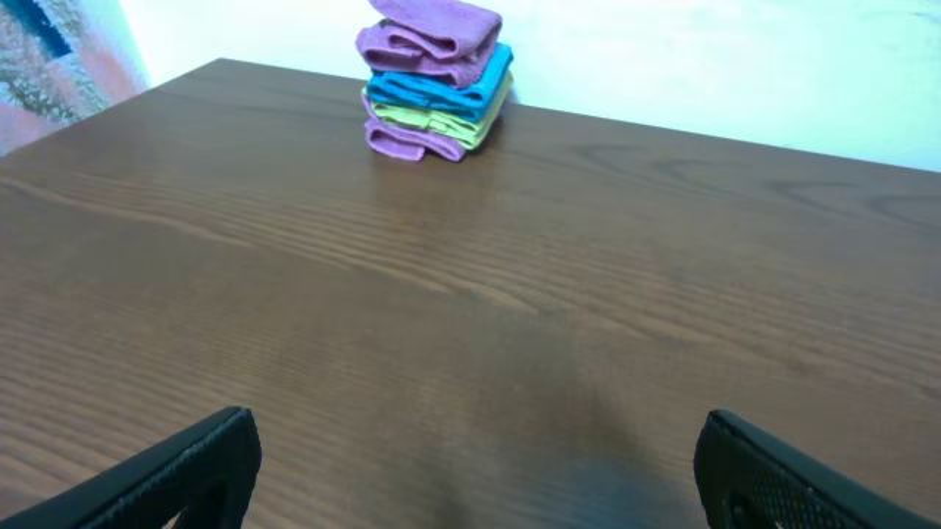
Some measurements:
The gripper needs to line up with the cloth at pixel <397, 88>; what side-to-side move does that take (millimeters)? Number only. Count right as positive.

-72

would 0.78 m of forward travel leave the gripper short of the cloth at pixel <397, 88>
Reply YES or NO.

NO.

